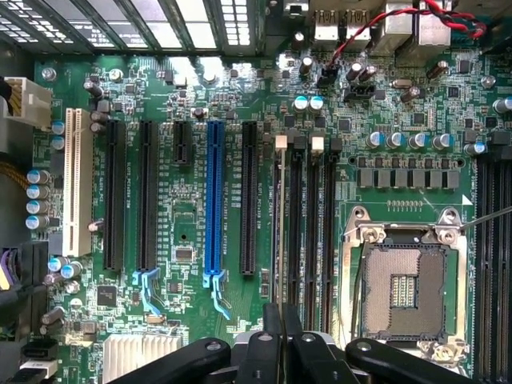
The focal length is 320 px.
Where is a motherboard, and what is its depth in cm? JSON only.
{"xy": [209, 188], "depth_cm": 18.7}
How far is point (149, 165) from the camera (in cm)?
18.8
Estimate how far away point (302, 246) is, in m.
0.192
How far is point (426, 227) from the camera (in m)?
0.188
